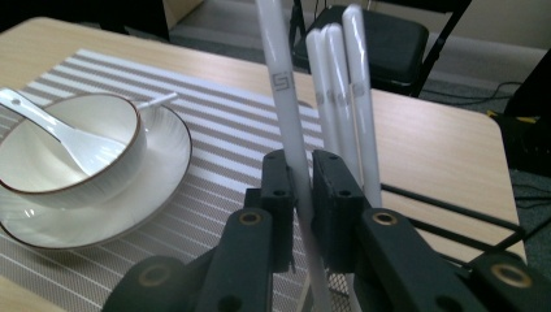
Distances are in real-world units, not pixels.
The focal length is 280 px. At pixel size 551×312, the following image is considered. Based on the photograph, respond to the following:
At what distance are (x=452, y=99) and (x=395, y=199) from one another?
1.355m

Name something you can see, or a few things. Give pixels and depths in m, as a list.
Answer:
- white spoon (59, 133): 0.262 m
- bowl (61, 152): 0.275 m
- white chopstick (286, 111): 0.091 m

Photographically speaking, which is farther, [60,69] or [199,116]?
[60,69]

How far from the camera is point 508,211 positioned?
280 mm

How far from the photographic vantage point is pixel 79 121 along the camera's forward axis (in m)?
0.280

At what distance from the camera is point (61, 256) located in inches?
9.92

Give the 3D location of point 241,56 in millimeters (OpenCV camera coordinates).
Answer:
(-191, -559, 1600)

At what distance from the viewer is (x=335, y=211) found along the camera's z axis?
0.075 m

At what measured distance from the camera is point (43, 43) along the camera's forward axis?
1.566ft

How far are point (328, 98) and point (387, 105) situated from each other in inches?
11.42

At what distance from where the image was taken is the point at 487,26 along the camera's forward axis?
1215 mm

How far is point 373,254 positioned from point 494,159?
348 mm

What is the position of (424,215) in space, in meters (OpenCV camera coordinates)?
(0.148, 0.059, 0.278)

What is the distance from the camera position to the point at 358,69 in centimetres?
11.2

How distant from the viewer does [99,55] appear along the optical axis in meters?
0.454

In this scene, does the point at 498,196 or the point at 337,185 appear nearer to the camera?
the point at 337,185

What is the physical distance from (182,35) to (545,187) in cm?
195.0

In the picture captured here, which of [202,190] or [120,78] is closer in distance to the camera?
[202,190]
